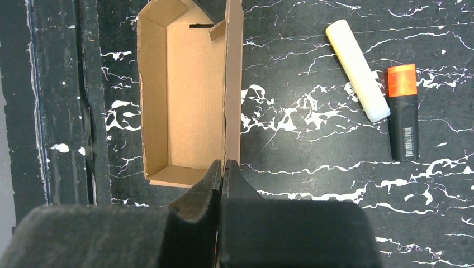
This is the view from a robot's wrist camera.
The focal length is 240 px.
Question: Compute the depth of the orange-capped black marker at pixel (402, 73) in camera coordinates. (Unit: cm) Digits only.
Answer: 25.6

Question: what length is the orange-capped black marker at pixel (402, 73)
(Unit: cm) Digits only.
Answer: 10.4

